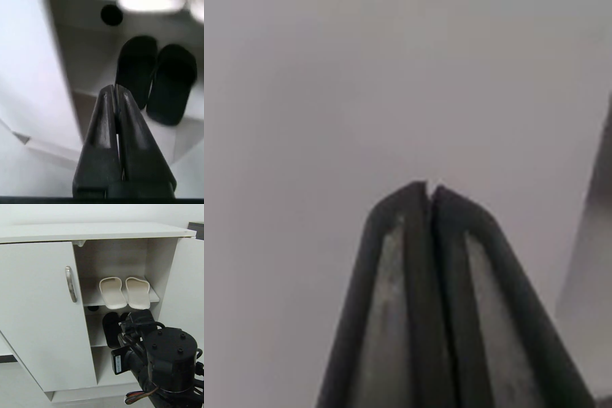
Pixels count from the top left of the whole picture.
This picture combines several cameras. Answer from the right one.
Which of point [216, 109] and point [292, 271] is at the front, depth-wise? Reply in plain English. Point [216, 109] and point [292, 271] differ in depth, and the closer of them is point [216, 109].
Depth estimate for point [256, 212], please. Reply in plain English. In camera coordinates, point [256, 212] has a depth of 52.1 cm.
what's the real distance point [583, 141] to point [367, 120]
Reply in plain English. A string stretched from point [583, 141] to point [367, 120] would measure 13.7 cm.
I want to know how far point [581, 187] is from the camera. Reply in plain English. Point [581, 187] appears at a camera distance of 56.0 cm.
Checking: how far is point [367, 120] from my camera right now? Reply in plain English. Point [367, 120] sits 49.5 cm from the camera.
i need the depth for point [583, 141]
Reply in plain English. Point [583, 141] has a depth from the camera of 54.0 cm.
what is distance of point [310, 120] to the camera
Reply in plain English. Looking through the camera, point [310, 120] is about 48.7 cm away.
